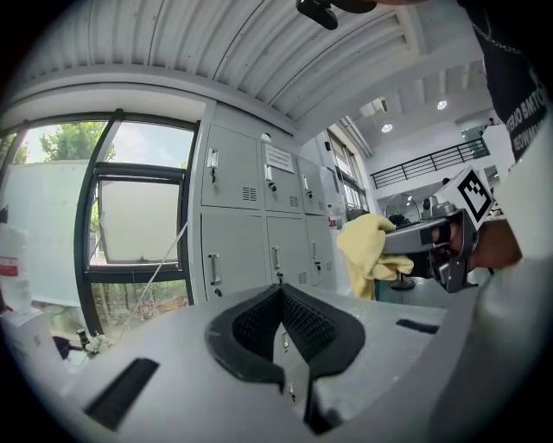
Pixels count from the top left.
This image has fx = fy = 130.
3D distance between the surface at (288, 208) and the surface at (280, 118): 147.7 cm
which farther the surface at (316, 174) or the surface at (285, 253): the surface at (316, 174)
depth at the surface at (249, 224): 55.9 cm
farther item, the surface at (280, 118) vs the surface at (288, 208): the surface at (280, 118)
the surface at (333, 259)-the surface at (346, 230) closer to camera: the surface at (346, 230)
